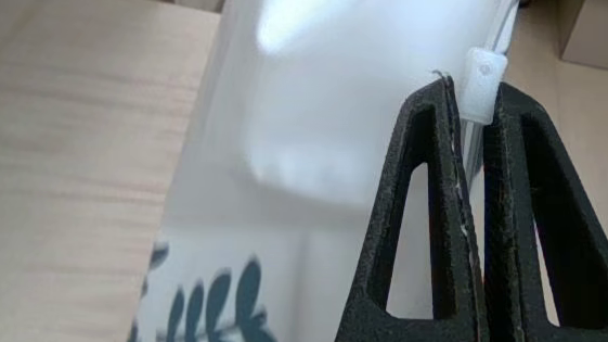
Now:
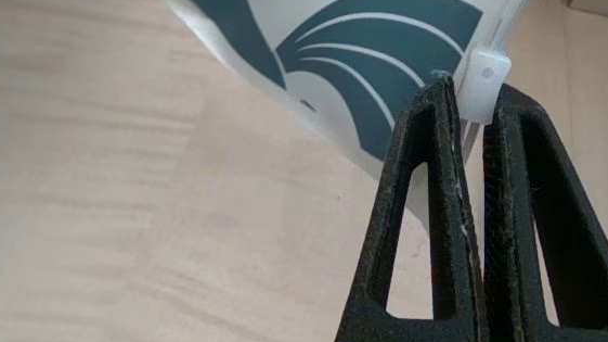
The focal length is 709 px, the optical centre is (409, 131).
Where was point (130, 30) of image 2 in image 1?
[123, 112]
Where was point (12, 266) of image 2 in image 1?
[13, 327]
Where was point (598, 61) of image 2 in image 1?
[589, 112]
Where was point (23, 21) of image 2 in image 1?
[28, 105]
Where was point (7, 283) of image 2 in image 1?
out of view
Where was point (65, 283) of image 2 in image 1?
out of view
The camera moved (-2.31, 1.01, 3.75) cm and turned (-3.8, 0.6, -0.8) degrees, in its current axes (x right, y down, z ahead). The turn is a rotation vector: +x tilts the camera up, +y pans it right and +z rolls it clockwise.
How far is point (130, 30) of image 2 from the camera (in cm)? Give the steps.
In image 1: (123, 112)
Lens distortion: small
Without the rotation = (123, 112) rotated by (3.8, -0.6, 0.8) degrees = (114, 61)
Shift in y = 61 - 30 = 31 px
Pixels from centre = 61 - 131 = -70 px
Depth = (focal length * move down - pixels from centre * move ahead) / shift = (709 * 1.01 - (-70) * 3.75) / 31 = (716.09 - (-262.5)) / 31 = 978.59 / 31 = 31.6 cm
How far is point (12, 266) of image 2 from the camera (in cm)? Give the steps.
In image 1: (13, 327)
Lens distortion: small
Without the rotation = (13, 327) rotated by (3.8, -0.6, 0.8) degrees = (7, 273)
Shift in y = 273 - 266 = 7 px, too small to triangulate
Estimated depth: about 24.3 cm
